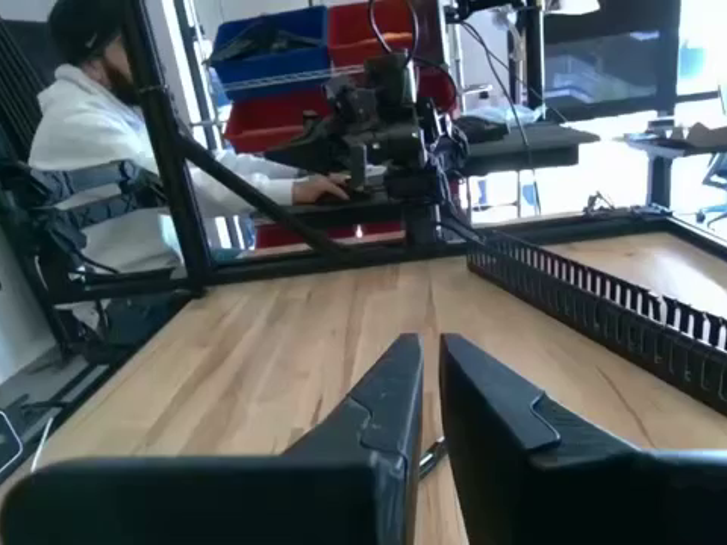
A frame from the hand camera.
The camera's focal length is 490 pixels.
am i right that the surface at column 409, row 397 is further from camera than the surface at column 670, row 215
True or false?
False
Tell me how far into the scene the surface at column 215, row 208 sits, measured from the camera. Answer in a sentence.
The surface at column 215, row 208 is at a depth of 0.815m.
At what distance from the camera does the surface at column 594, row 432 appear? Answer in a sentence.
The camera is separated from the surface at column 594, row 432 by 0.062m.
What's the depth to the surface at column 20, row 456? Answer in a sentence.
Measured from the camera, the surface at column 20, row 456 is 0.420m away.
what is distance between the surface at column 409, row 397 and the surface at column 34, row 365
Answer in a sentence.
The surface at column 409, row 397 and the surface at column 34, row 365 sit about 3.410m from each other.
